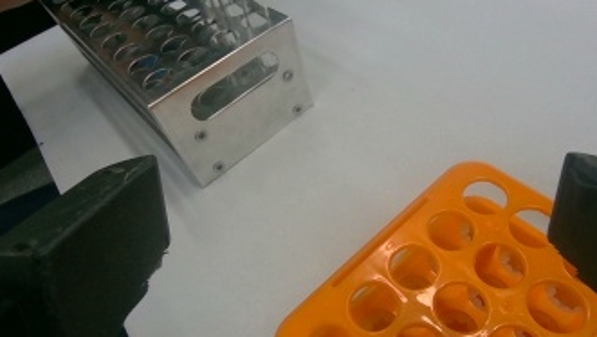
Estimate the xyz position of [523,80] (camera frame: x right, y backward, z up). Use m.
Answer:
(0.158, -0.262, 0.062)

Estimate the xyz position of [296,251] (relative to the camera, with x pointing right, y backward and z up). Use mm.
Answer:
(-1, -222, -47)

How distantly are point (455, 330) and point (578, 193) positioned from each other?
8.1 cm

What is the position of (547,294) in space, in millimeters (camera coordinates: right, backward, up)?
(90, -133, -46)

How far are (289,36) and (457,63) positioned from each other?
0.132 m

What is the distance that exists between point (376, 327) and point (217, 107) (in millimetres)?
165

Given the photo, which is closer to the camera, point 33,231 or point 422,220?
point 33,231

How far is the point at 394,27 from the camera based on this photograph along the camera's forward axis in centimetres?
33.6

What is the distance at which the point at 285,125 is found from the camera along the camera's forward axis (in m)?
0.288

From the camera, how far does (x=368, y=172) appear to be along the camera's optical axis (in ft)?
0.802

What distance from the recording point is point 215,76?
0.231 m

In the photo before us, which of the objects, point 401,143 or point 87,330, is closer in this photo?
point 87,330

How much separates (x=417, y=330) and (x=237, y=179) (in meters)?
0.163

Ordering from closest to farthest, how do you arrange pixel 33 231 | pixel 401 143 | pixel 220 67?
pixel 33 231, pixel 220 67, pixel 401 143

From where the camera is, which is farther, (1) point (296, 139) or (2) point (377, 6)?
(2) point (377, 6)

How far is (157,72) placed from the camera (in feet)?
0.774

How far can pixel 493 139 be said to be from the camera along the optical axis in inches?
9.33

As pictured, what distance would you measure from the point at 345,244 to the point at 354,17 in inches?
9.20

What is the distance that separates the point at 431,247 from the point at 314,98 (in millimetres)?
176

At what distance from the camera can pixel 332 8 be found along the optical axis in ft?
1.238

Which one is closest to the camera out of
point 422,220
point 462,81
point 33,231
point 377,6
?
point 33,231

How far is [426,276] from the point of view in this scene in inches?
5.89

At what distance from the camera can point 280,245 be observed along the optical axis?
0.226m
